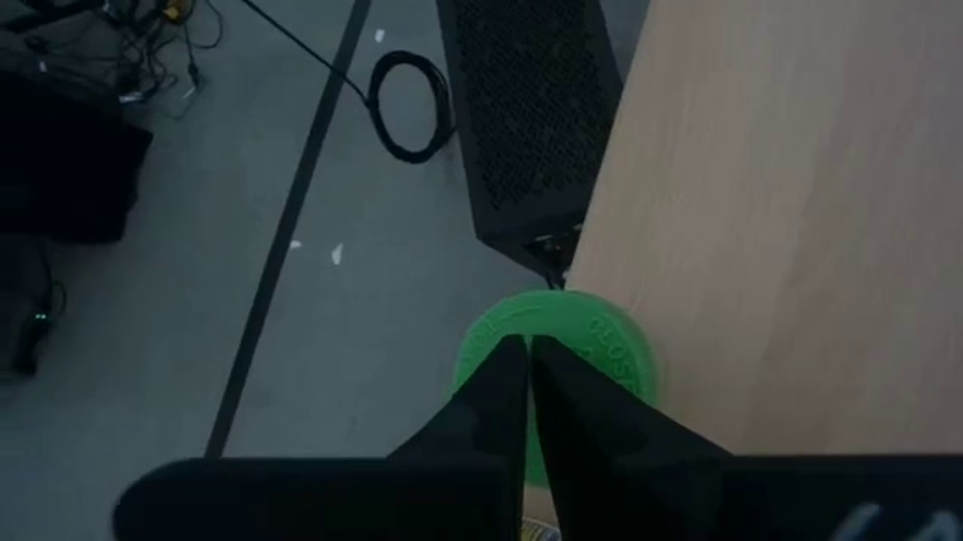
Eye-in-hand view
I'm teleoperating. How do I nudge the gripper in its own frame to get to the bottle at x=614, y=349?
Answer: right by 1.7 cm / up by 0.5 cm / back by 0.5 cm
